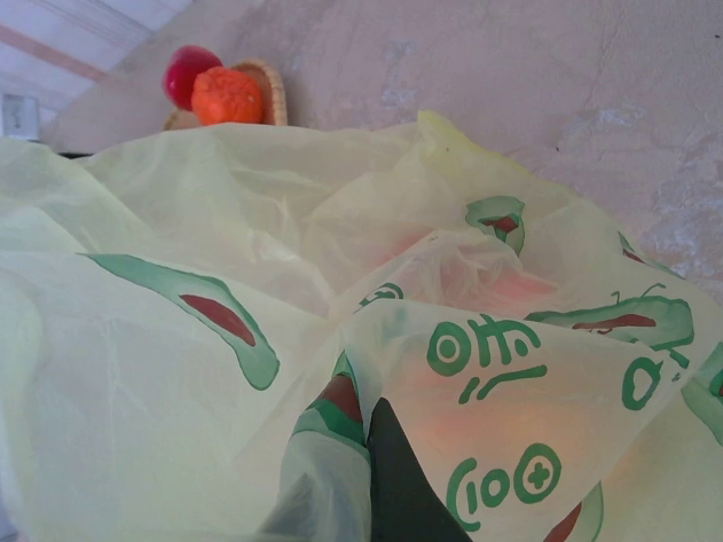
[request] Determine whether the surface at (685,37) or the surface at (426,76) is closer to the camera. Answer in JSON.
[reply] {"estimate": "surface at (685,37)"}
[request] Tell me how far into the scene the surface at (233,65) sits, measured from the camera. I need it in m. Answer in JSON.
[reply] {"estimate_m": 0.436}
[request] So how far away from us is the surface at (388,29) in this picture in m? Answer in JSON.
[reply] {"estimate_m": 0.359}
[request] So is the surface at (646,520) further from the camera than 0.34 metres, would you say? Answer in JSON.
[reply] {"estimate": false}
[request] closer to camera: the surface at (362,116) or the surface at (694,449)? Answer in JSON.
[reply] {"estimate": "surface at (694,449)"}
